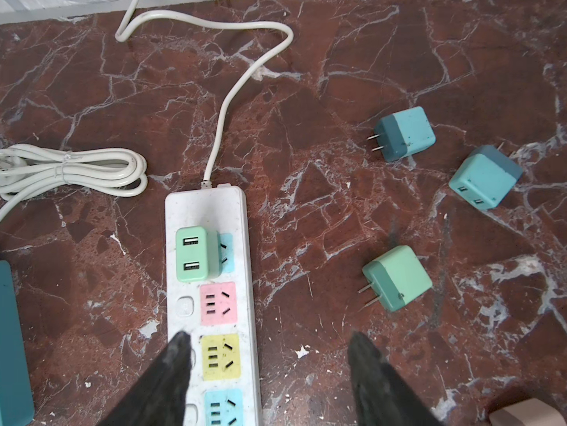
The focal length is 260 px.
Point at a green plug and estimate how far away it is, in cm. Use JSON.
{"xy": [399, 280], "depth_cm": 24.2}
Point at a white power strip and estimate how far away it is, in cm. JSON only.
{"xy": [222, 399], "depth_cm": 22.9}
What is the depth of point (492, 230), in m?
0.270
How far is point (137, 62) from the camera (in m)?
0.333
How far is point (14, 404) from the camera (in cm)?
25.2
